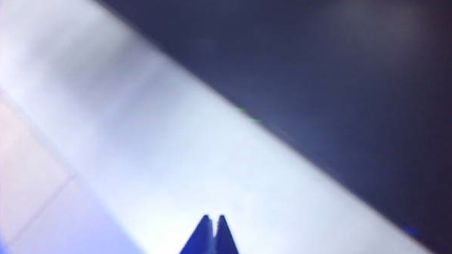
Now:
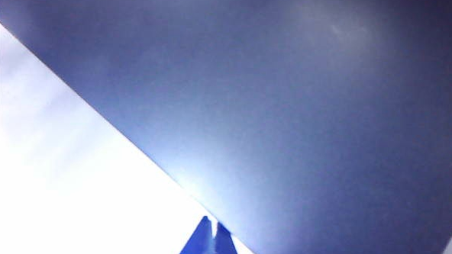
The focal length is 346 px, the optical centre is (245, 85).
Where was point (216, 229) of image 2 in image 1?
on the gripper
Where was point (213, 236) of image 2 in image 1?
on the gripper
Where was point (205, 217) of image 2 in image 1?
on the gripper
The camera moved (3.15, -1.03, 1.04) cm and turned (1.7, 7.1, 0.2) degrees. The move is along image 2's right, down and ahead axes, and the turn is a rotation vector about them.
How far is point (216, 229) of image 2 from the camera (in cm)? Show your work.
In image 1: it moves with the camera, so can't triangulate
Depth by eye ≈ 8.7 cm
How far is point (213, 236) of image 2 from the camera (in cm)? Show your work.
In image 1: it moves with the camera, so can't triangulate
Depth by eye ≈ 8.4 cm
